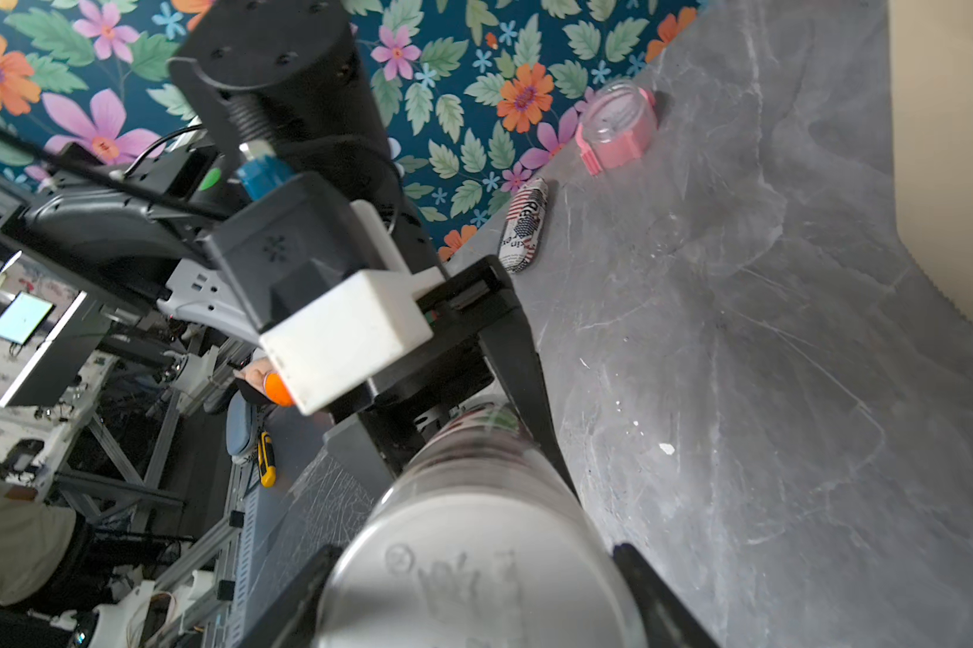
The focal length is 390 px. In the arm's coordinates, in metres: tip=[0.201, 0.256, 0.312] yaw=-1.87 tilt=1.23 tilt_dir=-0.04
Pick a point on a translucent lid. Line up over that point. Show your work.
Translucent lid: pixel (477, 609)
Going straight down, the gripper lands at: (466, 567)
Error right in the image ≈ 0.015 m
Error up in the image ≈ -0.011 m
Image right, in the arm's axes = (cos(yaw), sin(yaw)) = (cos(-1.87), sin(-1.87)) = (-0.295, -0.956)
Image up, in the arm's axes = (-sin(yaw), cos(yaw)) = (0.956, -0.295)
Move = error right × image right + error up × image up = 0.015 × (-0.295, -0.956) + (-0.011) × (0.956, -0.295) = (-0.015, -0.011) m
New position = tip + move = (0.201, 0.256) + (-0.015, -0.011) = (0.186, 0.245) m
Length of the move = √((-0.015)² + (-0.011)²) = 0.019 m
Lined up already (within 0.02 m)? 0.019 < 0.02, so yes
